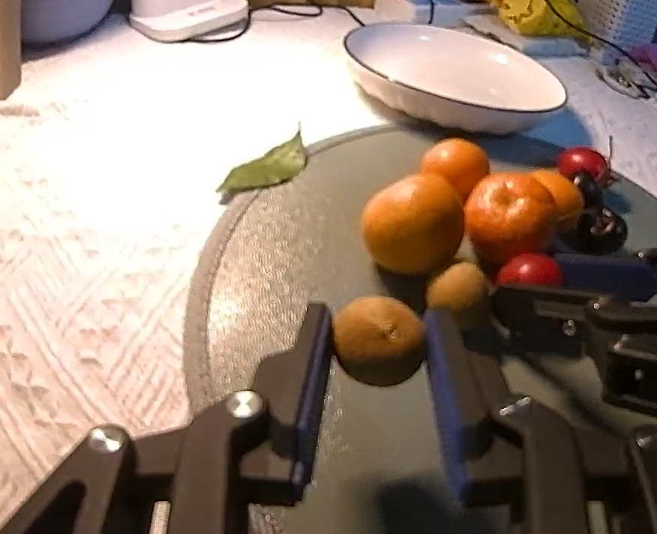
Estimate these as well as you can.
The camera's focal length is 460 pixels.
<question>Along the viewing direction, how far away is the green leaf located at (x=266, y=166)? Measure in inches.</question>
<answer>About 9 in.</answer>
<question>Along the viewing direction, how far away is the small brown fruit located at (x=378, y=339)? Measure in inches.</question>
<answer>About 4 in.</answer>
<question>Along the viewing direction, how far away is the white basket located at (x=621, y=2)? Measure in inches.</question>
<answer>About 17 in.</answer>
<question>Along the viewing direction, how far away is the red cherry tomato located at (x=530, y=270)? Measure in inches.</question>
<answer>About 7 in.</answer>
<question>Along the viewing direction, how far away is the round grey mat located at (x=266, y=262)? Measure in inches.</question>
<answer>About 8 in.</answer>
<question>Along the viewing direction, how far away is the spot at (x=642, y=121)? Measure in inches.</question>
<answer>About 14 in.</answer>
